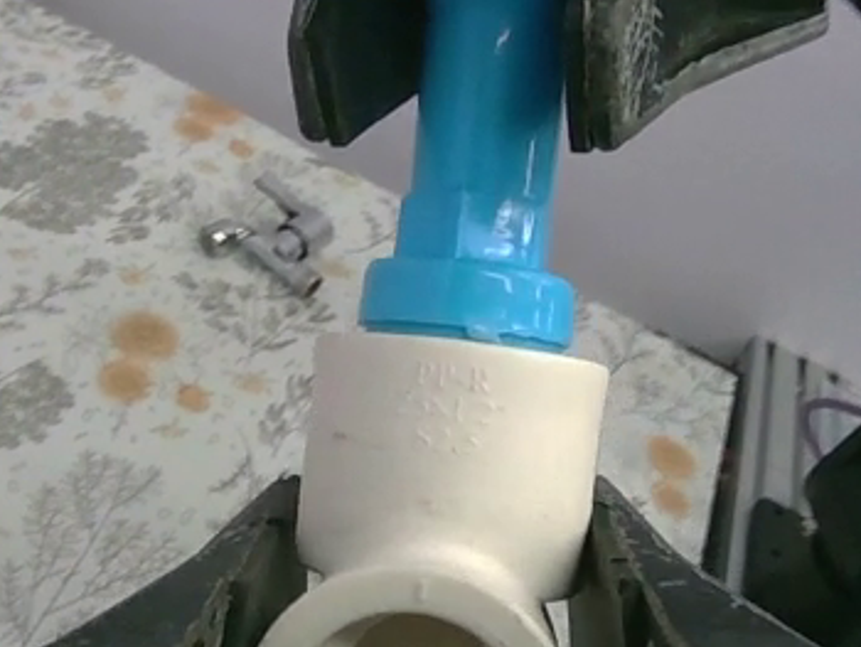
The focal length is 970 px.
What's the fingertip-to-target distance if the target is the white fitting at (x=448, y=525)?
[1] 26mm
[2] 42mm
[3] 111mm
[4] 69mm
2
